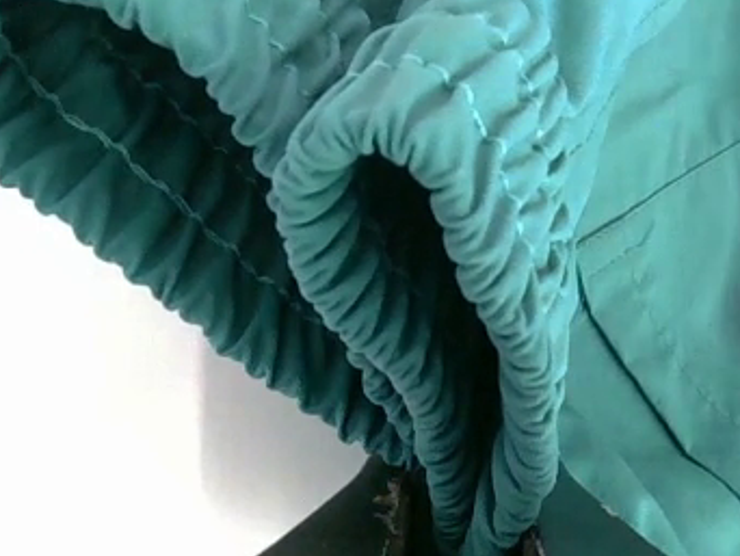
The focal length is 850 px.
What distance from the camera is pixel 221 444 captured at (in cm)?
18.2

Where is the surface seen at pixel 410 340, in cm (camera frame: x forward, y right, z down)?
(10.4, 0.5, 0.8)

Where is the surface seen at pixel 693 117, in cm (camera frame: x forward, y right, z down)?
(22.8, 9.1, -4.5)

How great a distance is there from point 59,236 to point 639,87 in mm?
143

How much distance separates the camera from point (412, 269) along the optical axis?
0.353 ft

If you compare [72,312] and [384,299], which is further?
[72,312]

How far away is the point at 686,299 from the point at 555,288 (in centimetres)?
15.2

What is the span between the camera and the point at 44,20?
0.377ft

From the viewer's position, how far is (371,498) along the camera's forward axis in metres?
0.100

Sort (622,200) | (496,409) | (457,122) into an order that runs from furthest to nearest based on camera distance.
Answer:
(622,200) > (496,409) > (457,122)

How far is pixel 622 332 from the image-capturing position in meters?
0.221

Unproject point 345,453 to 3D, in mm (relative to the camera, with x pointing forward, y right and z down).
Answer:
(196, -5, 41)

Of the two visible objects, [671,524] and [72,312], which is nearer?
[72,312]

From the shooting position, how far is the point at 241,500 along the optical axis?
0.607 feet

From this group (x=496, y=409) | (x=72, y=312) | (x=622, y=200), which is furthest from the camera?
(x=622, y=200)

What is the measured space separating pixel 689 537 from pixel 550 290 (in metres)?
0.165

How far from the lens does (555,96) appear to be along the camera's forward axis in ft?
0.334

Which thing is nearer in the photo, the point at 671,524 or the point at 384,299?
the point at 384,299

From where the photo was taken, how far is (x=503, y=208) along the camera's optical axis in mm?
90

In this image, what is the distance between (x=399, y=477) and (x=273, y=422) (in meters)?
0.083

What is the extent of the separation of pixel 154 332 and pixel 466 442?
89 mm

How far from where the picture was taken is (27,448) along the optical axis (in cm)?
16.6

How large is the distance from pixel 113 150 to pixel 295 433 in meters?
0.089
